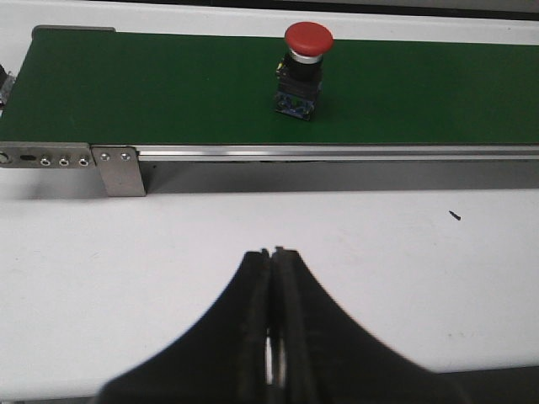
### Does the red button at [307, 38] measure wider than 5 centimeters across?
No.

### What is the distance between the camera and the red button at [307, 38]? (Unit: cm) Number only.
31.7

